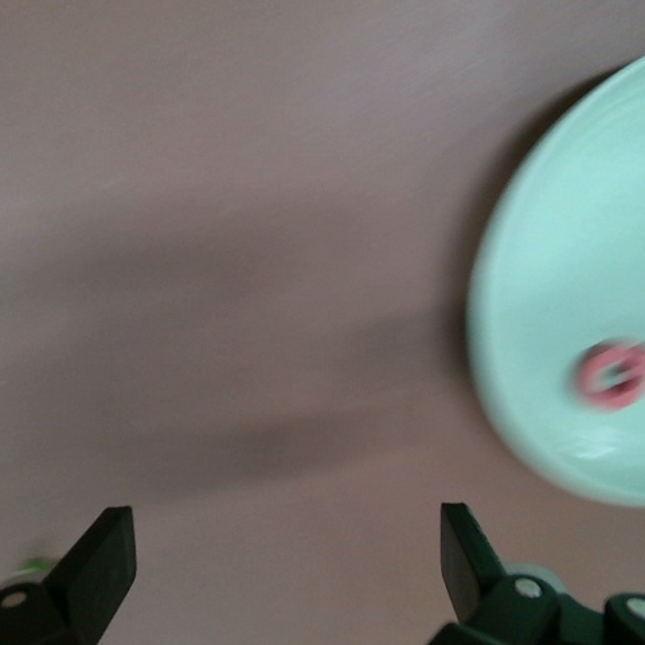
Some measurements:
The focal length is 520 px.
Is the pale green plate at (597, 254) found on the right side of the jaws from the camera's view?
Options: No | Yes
Yes
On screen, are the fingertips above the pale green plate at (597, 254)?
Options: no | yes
no
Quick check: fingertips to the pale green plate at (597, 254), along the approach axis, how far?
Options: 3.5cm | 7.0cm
7.0cm
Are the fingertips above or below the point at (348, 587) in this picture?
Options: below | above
above
